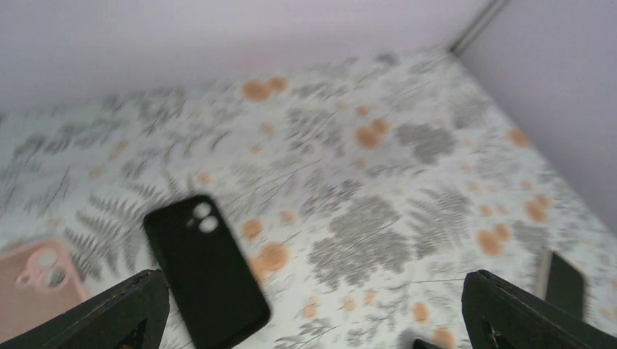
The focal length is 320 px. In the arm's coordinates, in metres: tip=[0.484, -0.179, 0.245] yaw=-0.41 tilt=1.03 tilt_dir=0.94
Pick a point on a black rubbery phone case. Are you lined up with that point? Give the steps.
Black rubbery phone case: at (223, 308)
Going straight down, the gripper lands at: (227, 341)
Error right in the picture ≈ -0.007 m
Error up in the picture ≈ 0.027 m
Picture right, in the arm's axes = (cos(yaw), sin(yaw)) = (cos(-0.41), sin(-0.41)) = (0.917, -0.399)
Picture up, in the arm's axes = (-sin(yaw), cos(yaw)) = (0.399, 0.917)
Move = error right · picture right + error up · picture up = -0.007 · (0.917, -0.399) + 0.027 · (0.399, 0.917) = (0.004, 0.028) m
New position = tip + move = (0.484, -0.179) + (0.004, 0.028) = (0.488, -0.151) m
Distance to move = √(0.004² + 0.028²) = 0.028 m
Lined up (within 0.02 m)? 0.028 ≥ 0.02, so no
